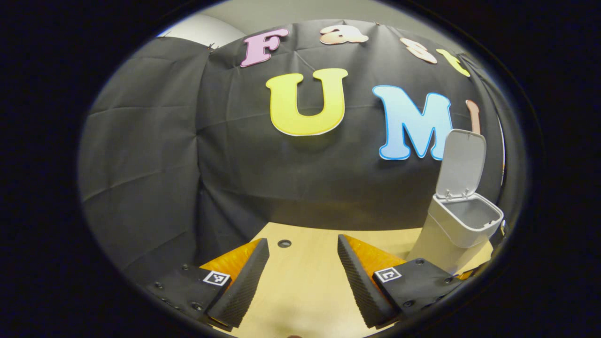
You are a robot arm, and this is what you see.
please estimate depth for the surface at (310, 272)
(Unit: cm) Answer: Approx. 38.2cm.
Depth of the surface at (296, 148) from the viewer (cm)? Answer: Approx. 59.9cm.
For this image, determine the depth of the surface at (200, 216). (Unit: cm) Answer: Approx. 68.9cm.
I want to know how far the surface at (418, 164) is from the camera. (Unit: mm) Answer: Approx. 458mm.
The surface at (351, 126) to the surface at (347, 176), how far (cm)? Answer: Approx. 22.2cm.
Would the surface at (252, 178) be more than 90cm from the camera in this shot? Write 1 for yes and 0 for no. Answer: 0
